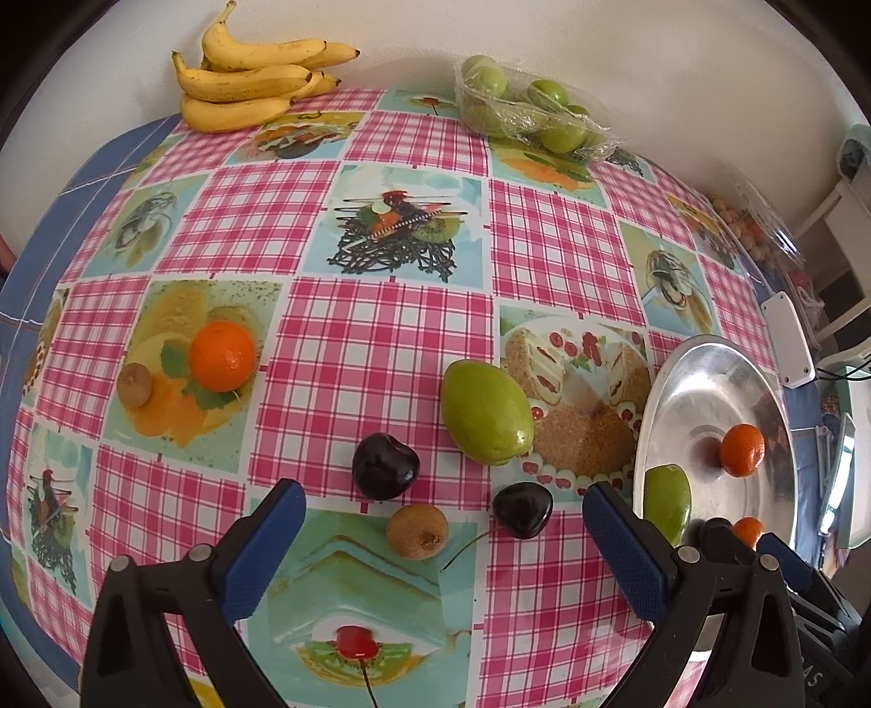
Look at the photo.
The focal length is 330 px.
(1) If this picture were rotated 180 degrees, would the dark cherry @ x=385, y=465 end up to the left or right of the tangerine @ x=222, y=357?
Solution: left
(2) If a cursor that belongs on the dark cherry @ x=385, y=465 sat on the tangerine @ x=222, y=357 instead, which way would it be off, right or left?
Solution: left
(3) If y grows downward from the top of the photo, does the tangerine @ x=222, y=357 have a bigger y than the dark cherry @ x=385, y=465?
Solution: no
